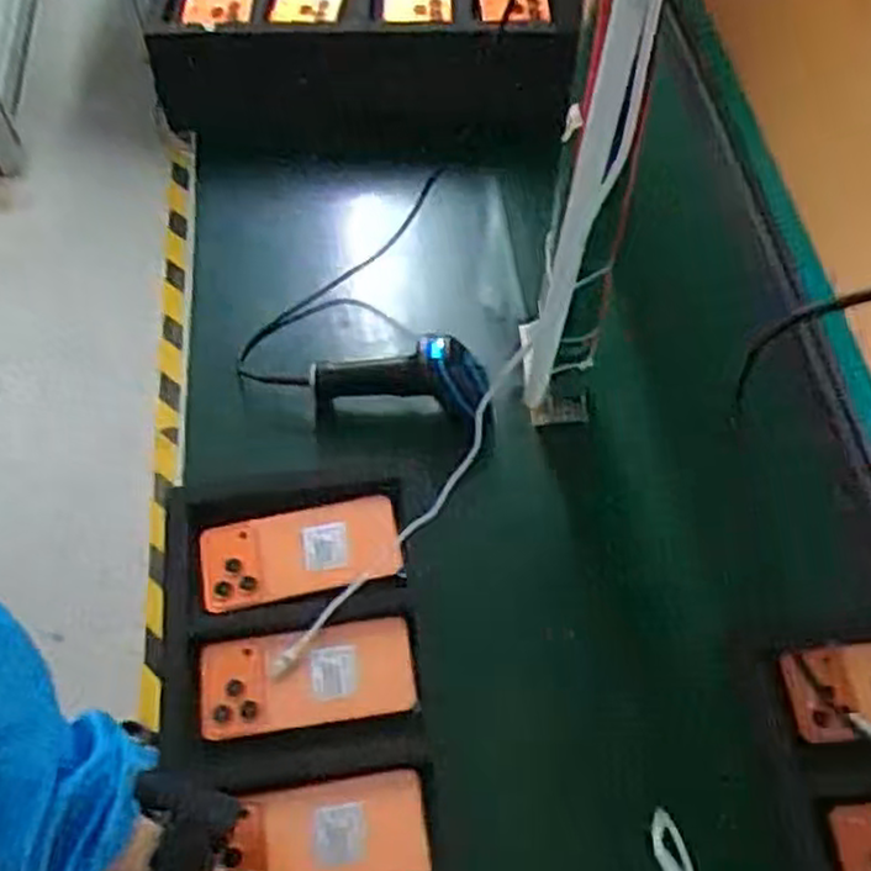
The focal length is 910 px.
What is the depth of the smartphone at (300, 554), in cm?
77.3
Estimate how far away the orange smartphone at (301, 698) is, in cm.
71.9
